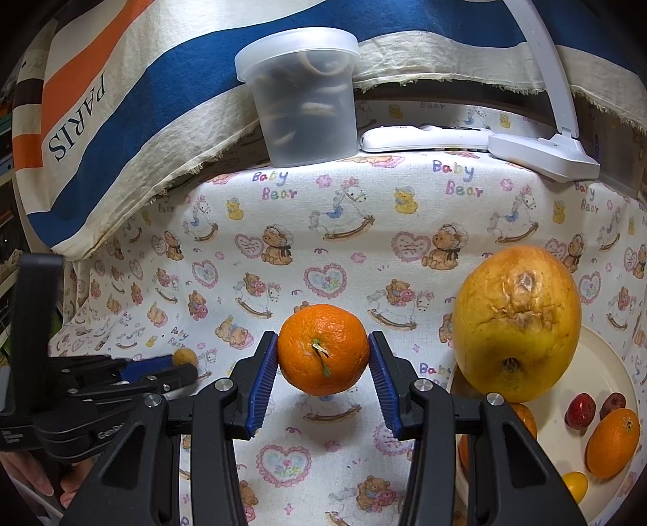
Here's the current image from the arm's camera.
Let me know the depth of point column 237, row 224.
Approx. 19.8 cm
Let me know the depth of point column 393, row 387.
Approx. 7.6 cm
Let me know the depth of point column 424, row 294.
Approx. 18.8 cm
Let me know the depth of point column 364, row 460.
Approx. 12.2 cm
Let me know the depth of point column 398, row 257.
Approx. 18.1 cm
